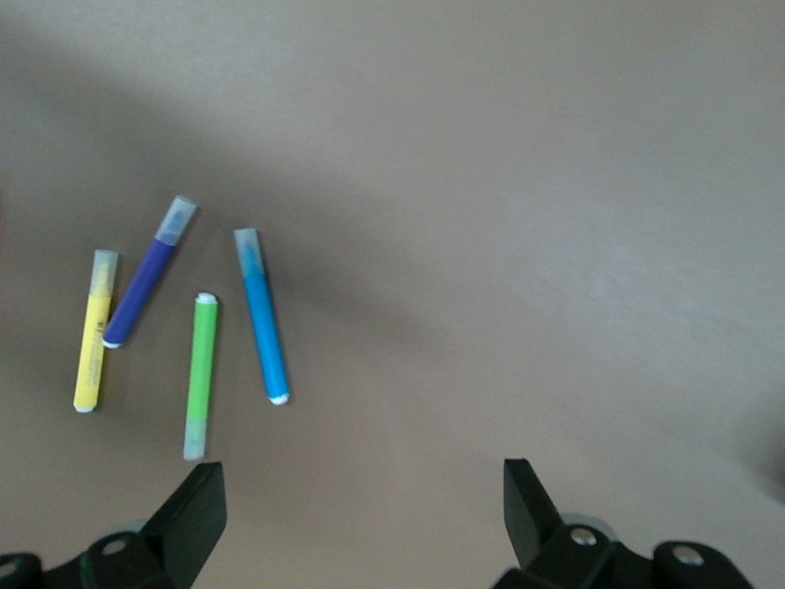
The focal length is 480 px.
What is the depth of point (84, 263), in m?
0.367
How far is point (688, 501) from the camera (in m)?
0.341
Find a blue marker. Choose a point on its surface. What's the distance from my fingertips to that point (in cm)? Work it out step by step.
Where the fingertips would meet: pixel (364, 469), depth ≈ 16.4 cm
Blue marker: pixel (258, 291), depth ≈ 34.5 cm
Ahead = object depth − fingertip depth = 34.5 − 16.4 = 18.1 cm
Right of the fingertips ≈ -8.9 cm
Down from the fingertips ≈ -6.3 cm
Distance = √(ahead² + right² + down²) = √(18.1² + (-8.9)² + (-6.3)²) = 21.1 cm
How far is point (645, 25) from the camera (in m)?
0.303
